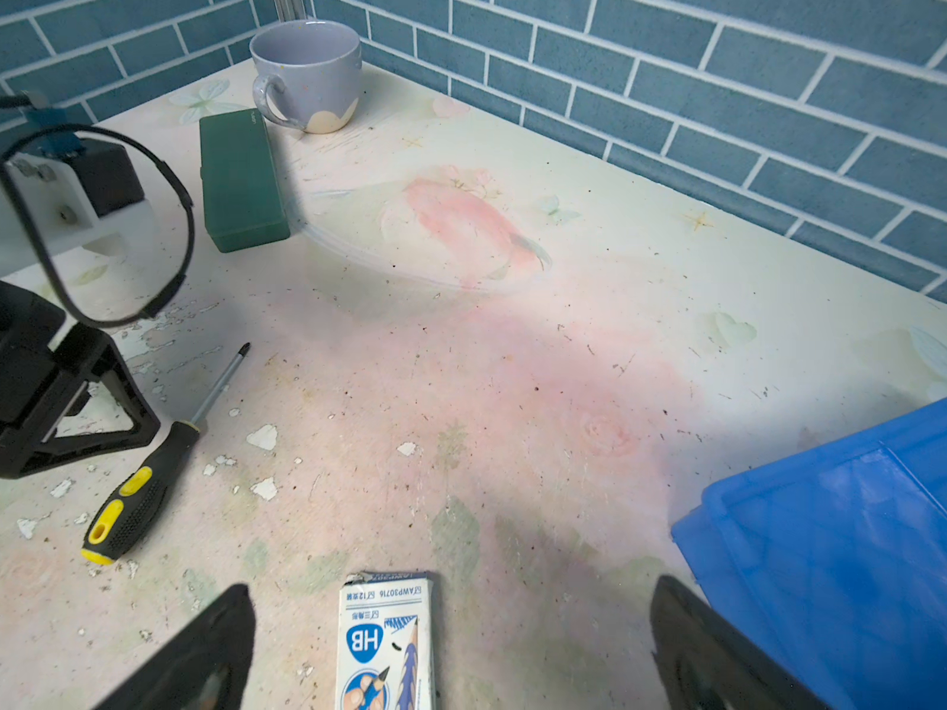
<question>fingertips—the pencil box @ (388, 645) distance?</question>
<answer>Approximately 5.6 in</answer>
